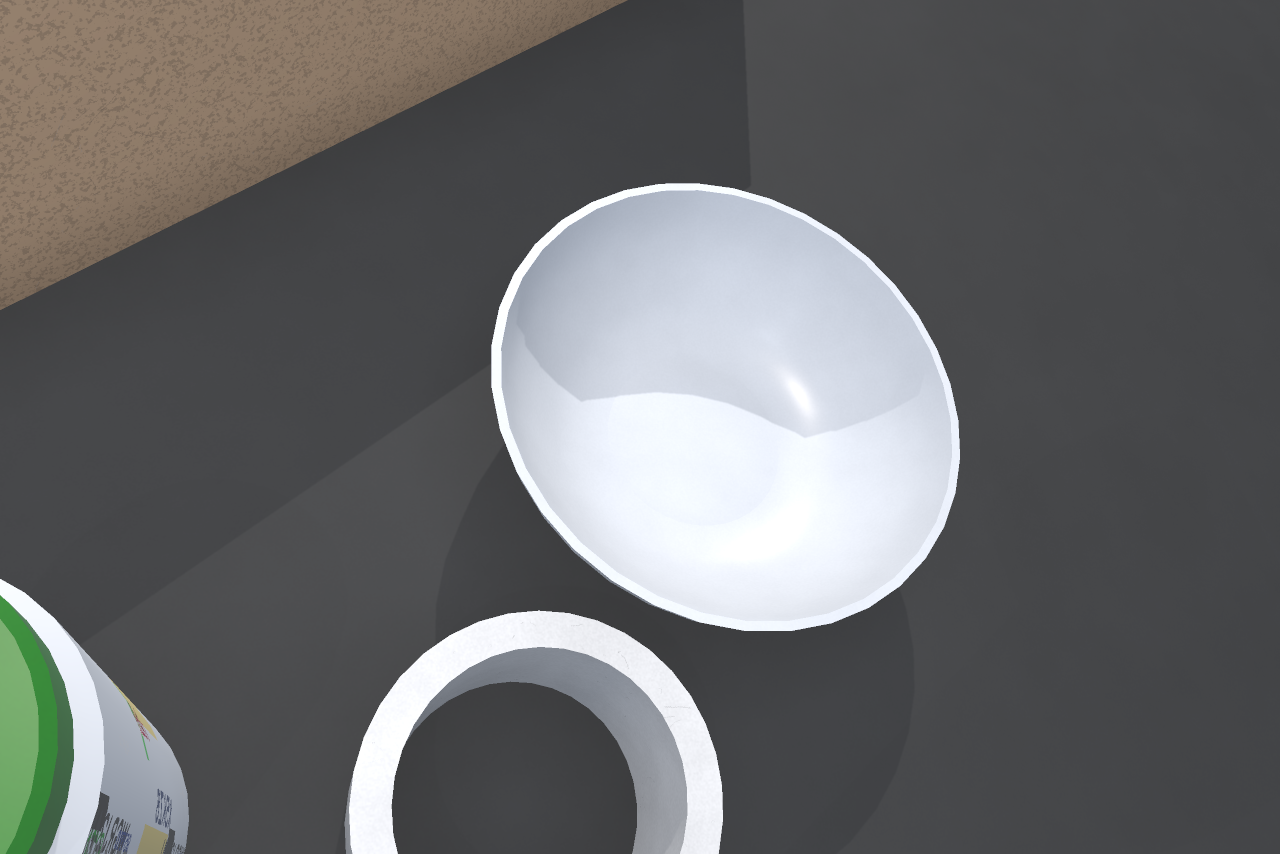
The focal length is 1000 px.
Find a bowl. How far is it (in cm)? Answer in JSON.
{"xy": [725, 407], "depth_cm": 37.0}
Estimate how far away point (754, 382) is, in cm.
37.8
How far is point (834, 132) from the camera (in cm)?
45.4
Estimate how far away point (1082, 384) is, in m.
0.432
